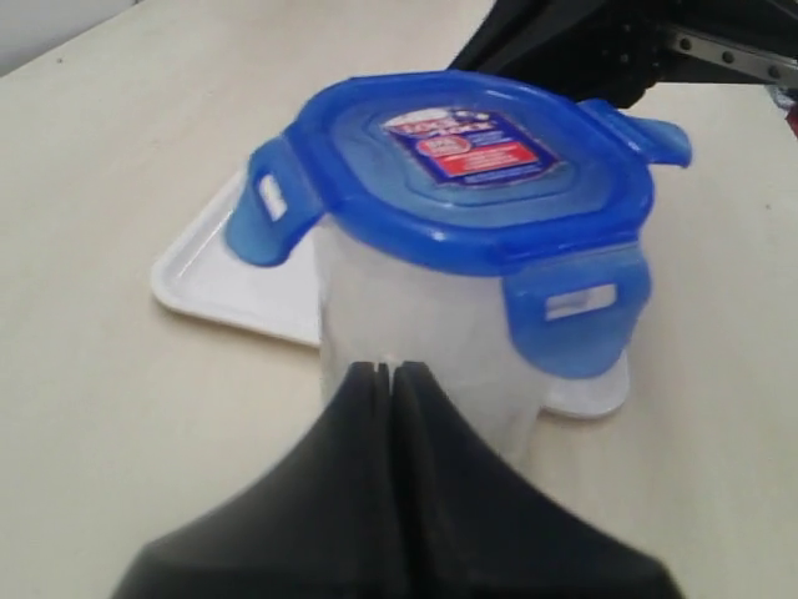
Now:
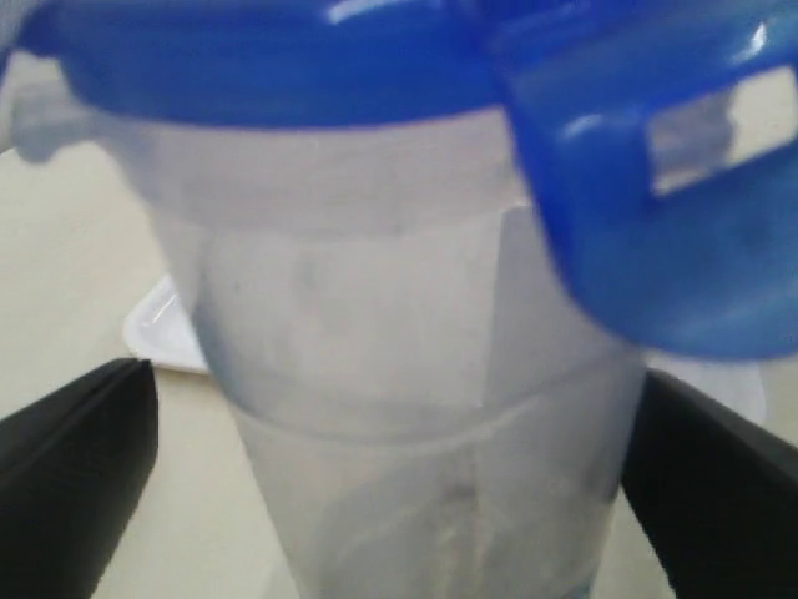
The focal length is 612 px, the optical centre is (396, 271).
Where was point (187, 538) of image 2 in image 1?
[223, 450]
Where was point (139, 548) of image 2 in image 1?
[187, 454]
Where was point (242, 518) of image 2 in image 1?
[263, 439]
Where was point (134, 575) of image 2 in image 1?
[186, 473]
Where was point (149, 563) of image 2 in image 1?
[196, 465]
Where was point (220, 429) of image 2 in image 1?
[239, 374]
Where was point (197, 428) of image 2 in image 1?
[221, 371]
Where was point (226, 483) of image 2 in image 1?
[248, 414]
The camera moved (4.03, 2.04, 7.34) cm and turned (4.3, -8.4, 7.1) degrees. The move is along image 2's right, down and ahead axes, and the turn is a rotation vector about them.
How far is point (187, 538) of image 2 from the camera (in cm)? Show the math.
Match in image 1: (223, 450)
Lens distortion: small
Without the rotation = (223, 450) rotated by (-4.3, 8.4, -7.1) degrees = (339, 510)
Disparity in x = 339 - 187 = 152 px
Pixels from centre = 339 - 396 = -57 px
Depth = (focal length · move right - pixels from centre · move ahead) / disparity = (612 · 4.03 - (-57) · 7.34) / 152 = (2466.36 - (-418.38)) / 152 = 2884.74 / 152 = 19.0 cm
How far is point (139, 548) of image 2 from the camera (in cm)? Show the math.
Match in image 1: (187, 454)
Lens distortion: small
Without the rotation = (187, 454) rotated by (-4.3, 8.4, -7.1) degrees = (305, 517)
Disparity in x = 305 - 139 = 166 px
Pixels from centre = 305 - 396 = -91 px
Depth = (focal length · move right - pixels from centre · move ahead) / disparity = (612 · 4.03 - (-91) · 7.34) / 166 = (2466.36 - (-667.94)) / 166 = 3134.3 / 166 = 18.9 cm
